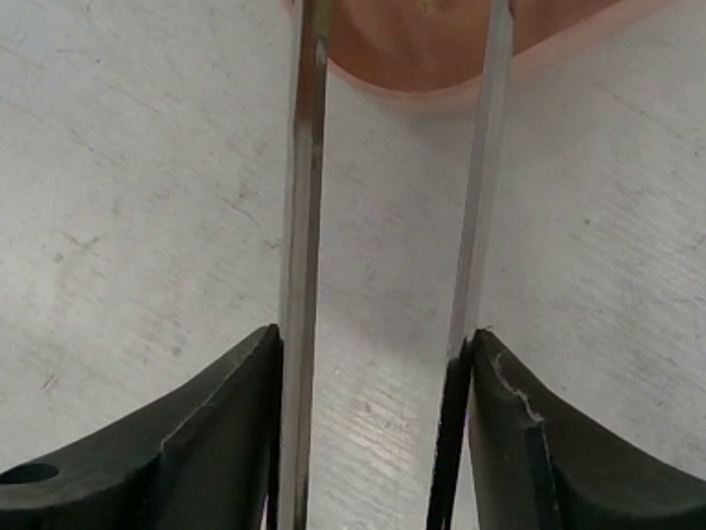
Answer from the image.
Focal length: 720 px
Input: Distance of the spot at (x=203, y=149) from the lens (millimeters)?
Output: approximately 251 mm
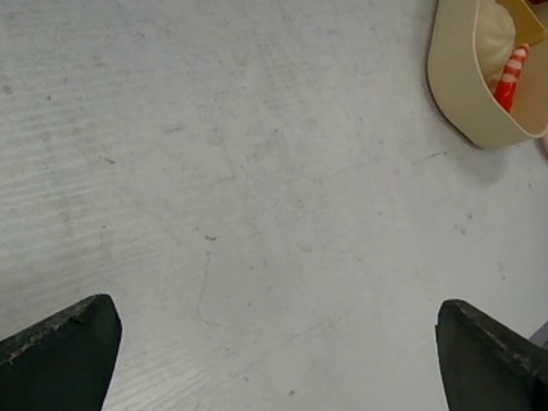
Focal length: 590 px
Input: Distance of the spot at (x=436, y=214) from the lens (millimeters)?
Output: approximately 392 mm
